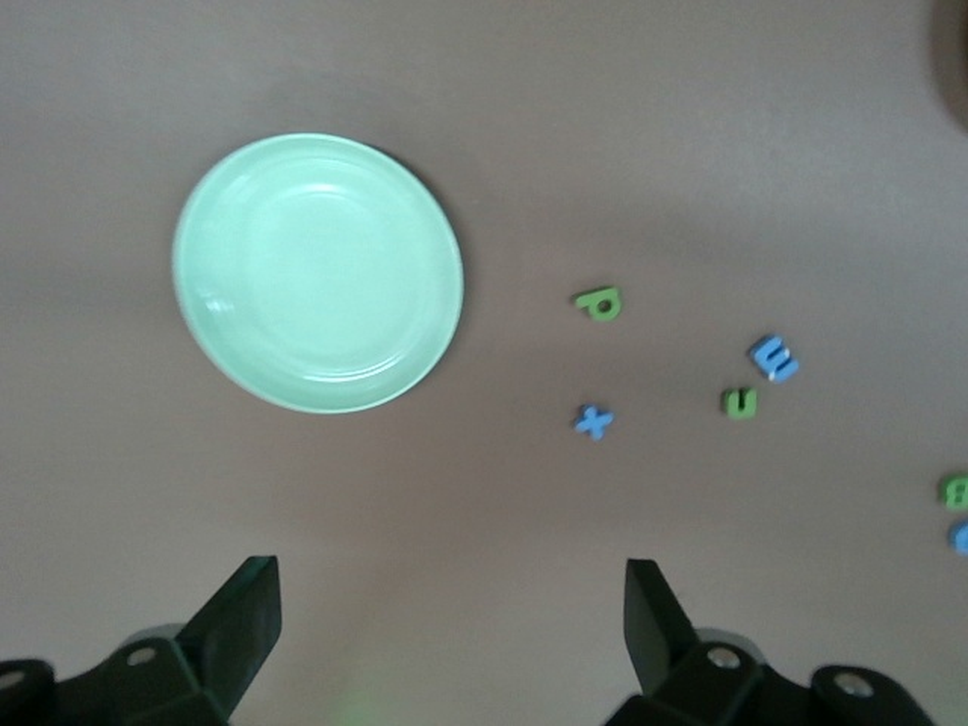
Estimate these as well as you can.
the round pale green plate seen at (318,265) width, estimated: 20.0 cm
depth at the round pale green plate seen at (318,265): 43.1 cm
